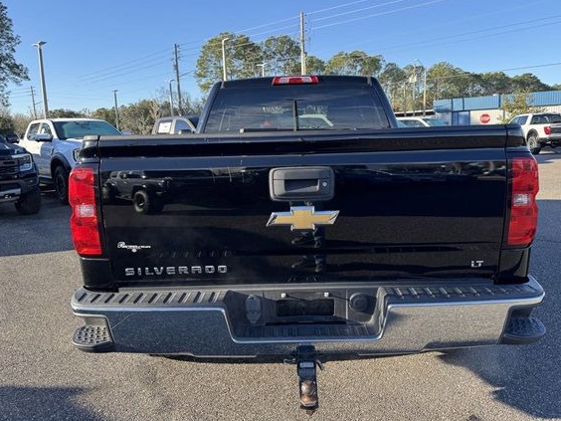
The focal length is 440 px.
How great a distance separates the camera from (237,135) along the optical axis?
7.14 feet

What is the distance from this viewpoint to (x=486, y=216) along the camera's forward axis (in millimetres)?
2185

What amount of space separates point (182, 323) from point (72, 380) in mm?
1446

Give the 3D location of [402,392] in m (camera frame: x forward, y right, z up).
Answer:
(2.78, 0.78, -1.16)

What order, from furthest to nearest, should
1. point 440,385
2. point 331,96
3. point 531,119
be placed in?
point 531,119, point 331,96, point 440,385

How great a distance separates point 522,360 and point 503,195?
1.59 metres

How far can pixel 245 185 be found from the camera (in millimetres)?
2166

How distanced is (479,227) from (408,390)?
1242 mm

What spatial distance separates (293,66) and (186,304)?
63.6 m

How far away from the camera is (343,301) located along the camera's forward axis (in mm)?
2273

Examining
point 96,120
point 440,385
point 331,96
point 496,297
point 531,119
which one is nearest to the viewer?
point 496,297

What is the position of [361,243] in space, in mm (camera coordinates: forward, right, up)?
(2232, 417, -168)

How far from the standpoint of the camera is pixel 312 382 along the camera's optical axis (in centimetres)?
206

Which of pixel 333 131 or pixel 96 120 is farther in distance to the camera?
pixel 96 120

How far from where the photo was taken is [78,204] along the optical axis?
222cm

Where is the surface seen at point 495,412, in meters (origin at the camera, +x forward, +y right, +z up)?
(2.57, 1.27, -1.19)

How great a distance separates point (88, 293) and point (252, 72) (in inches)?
2433

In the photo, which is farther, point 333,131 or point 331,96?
point 331,96

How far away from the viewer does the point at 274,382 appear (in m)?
2.91

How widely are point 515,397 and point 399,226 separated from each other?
1.46 m

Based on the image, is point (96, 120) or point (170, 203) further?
point (96, 120)

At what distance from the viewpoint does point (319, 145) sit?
2159 mm

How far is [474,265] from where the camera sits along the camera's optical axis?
2261 millimetres
